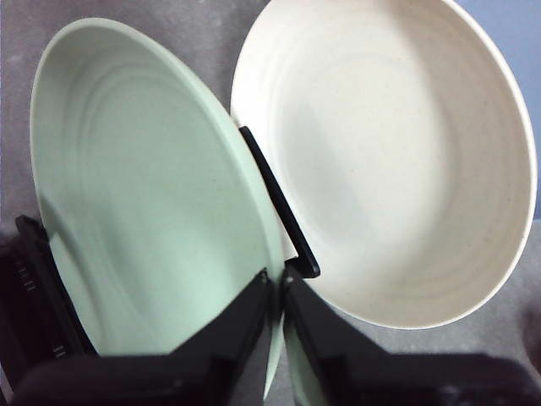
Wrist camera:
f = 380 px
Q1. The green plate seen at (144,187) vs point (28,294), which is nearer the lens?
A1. The green plate seen at (144,187) sits closer.

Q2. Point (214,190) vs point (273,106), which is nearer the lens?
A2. Point (214,190) sits closer.

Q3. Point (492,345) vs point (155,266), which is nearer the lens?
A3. Point (155,266) sits closer.

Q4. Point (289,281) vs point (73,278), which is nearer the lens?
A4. Point (289,281) sits closer.

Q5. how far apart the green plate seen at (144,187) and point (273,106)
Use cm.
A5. About 11.8 centimeters apart.

